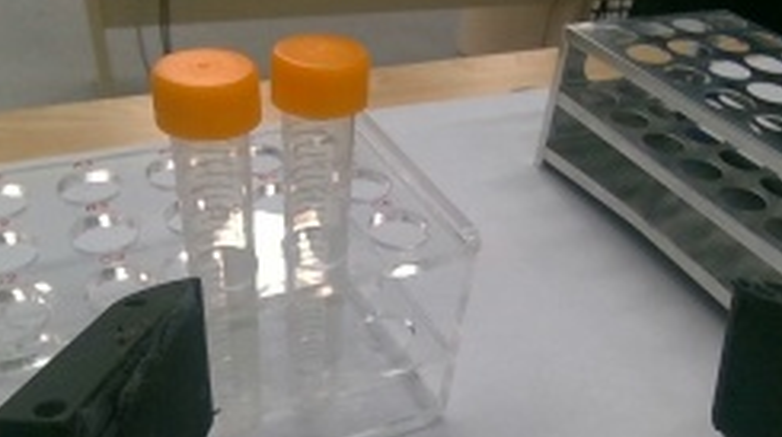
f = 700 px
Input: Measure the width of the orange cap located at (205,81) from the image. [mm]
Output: 19 mm
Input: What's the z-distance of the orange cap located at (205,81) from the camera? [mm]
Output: 131 mm
